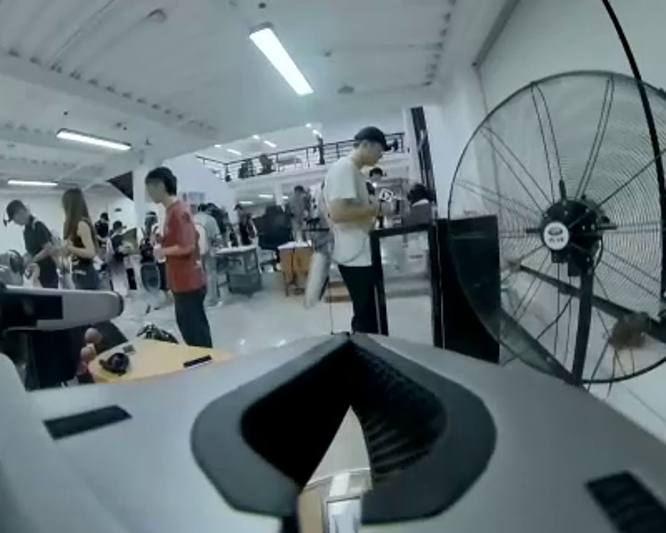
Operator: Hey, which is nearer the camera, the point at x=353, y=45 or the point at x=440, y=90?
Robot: Checking the point at x=353, y=45 against the point at x=440, y=90, the one with less depth is the point at x=353, y=45.
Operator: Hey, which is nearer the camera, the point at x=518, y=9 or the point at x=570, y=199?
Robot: Checking the point at x=518, y=9 against the point at x=570, y=199, the one with less depth is the point at x=570, y=199.
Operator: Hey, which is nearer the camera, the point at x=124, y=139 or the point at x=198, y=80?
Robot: Checking the point at x=124, y=139 against the point at x=198, y=80, the one with less depth is the point at x=198, y=80.
